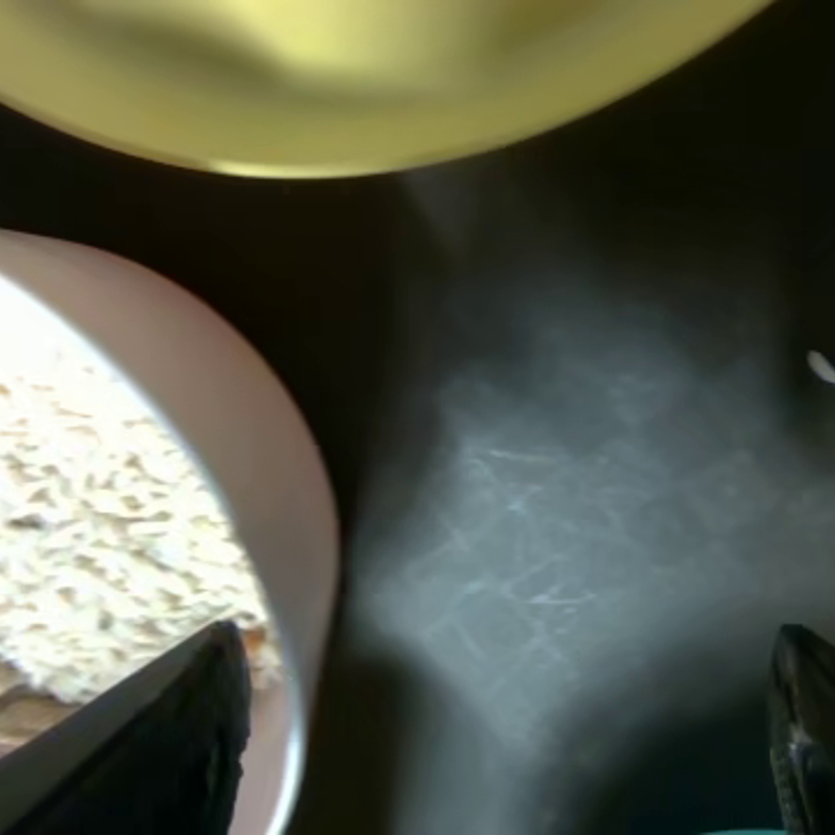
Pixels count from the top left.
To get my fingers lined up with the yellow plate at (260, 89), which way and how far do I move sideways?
Left 35 mm
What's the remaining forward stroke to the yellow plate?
~49 mm
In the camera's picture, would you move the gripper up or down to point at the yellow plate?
Up
